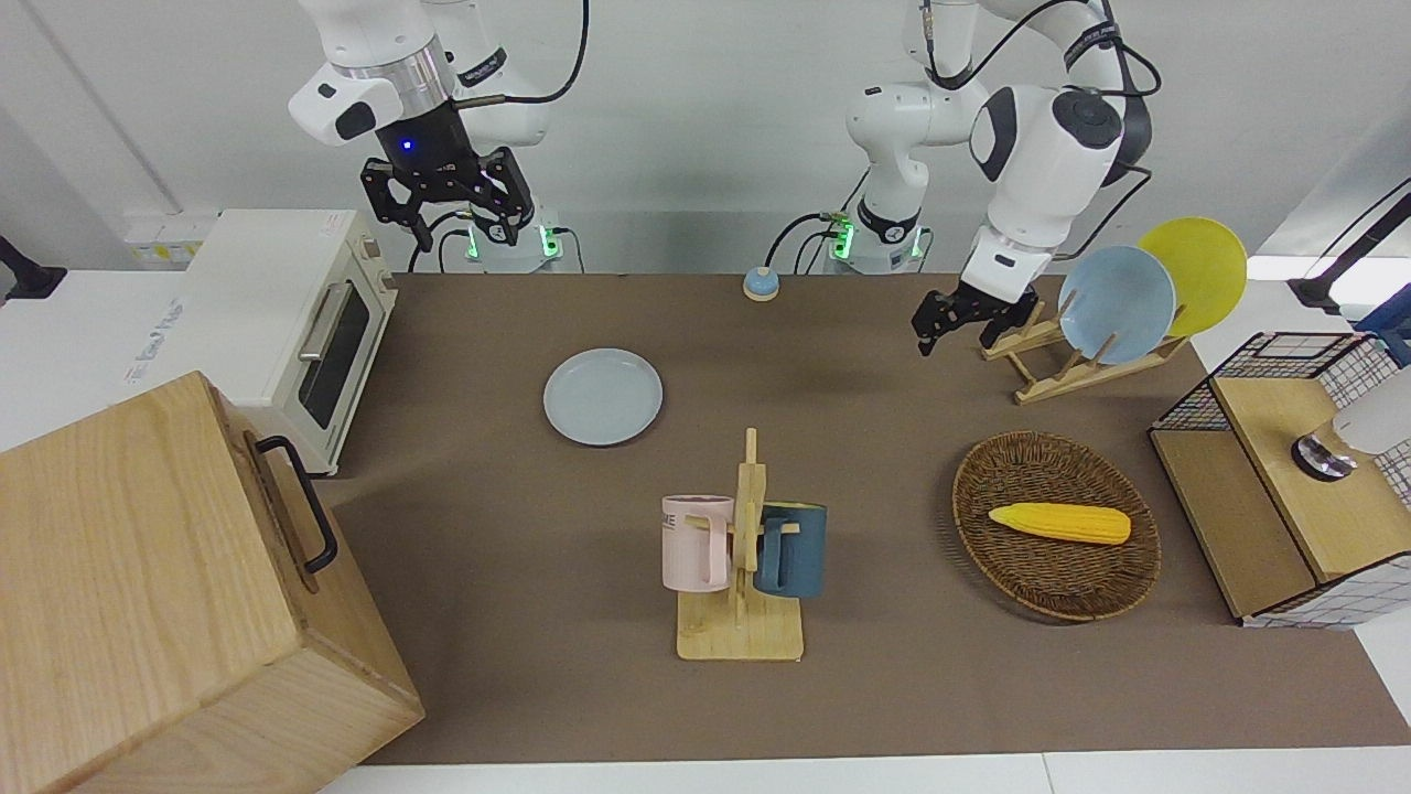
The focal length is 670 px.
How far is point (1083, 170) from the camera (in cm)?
64.5
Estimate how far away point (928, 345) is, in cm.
88.5
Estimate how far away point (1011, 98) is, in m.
0.714
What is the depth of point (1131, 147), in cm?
71.6
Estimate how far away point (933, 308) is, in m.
0.826
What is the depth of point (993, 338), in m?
0.899
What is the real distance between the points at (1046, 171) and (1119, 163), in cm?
14.0
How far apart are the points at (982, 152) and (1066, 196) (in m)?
0.112
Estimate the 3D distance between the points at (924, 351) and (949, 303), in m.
0.087
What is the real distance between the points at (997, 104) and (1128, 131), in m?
0.139
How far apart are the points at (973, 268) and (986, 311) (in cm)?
13.8
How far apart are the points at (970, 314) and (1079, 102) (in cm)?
26.3
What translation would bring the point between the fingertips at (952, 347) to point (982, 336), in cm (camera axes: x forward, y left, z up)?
0.4, -4.2, 1.5
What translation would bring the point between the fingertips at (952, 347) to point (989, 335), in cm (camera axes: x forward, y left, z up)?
-1.0, -4.5, 1.6
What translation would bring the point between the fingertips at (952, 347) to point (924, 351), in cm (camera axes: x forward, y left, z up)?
-2.2, 4.6, -0.6
